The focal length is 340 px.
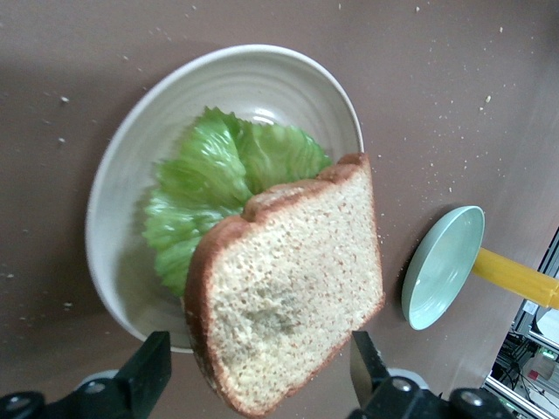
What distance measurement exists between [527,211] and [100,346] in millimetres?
909

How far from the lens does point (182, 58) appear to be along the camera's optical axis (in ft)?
0.573

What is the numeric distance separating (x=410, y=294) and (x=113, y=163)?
0.397 m

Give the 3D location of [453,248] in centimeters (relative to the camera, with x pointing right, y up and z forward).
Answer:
(26.2, -5.4, 51.5)

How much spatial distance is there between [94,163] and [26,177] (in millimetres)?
28

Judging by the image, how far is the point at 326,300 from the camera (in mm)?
201

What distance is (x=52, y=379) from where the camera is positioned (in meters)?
0.193

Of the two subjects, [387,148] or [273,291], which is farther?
[387,148]

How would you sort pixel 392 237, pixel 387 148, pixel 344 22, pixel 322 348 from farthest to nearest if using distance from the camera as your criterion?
pixel 392 237 > pixel 387 148 > pixel 344 22 > pixel 322 348

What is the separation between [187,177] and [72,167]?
5.4 cm

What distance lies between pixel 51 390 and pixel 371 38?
12.49 inches

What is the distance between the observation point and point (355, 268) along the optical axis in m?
0.218

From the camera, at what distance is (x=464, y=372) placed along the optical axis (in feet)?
3.326

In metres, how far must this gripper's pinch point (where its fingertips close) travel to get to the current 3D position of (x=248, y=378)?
0.020

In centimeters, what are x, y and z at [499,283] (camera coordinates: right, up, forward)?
(36.0, -11.6, 55.8)

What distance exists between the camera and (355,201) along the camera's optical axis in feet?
0.689

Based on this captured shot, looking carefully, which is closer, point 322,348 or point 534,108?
point 322,348

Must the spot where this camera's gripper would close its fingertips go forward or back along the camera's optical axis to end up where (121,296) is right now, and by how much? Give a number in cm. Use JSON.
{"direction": "forward", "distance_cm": 1.9}

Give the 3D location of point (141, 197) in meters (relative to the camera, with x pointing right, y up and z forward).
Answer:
(-0.075, 0.008, 0.178)

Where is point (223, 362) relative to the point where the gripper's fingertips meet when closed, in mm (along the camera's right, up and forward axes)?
(-17, -6, -10)

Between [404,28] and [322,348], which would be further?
[404,28]

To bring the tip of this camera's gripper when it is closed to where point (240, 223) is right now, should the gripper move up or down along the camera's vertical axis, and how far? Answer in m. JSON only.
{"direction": "up", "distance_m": 0.057}

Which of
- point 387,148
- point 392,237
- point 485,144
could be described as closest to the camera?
point 387,148

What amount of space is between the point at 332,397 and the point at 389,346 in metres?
0.126

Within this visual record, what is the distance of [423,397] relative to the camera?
10.3 cm

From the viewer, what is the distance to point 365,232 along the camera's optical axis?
0.725ft

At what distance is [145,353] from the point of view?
0.131m
